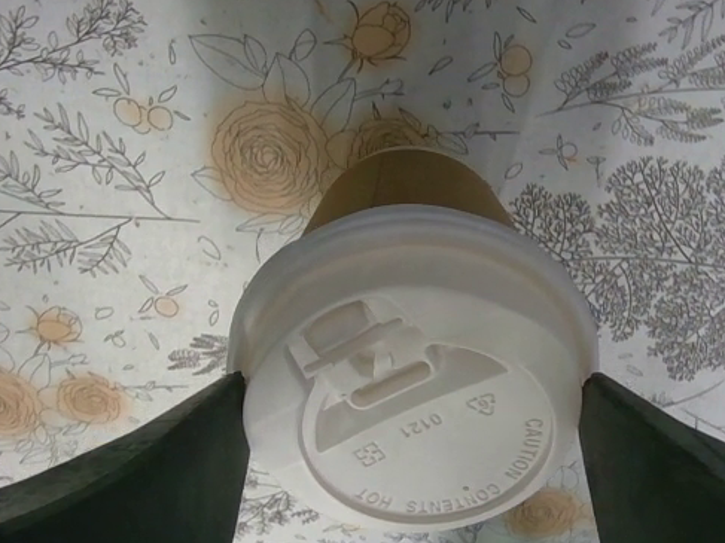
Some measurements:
In this image, is the off-white lid narrower than 16 centimetres? Yes
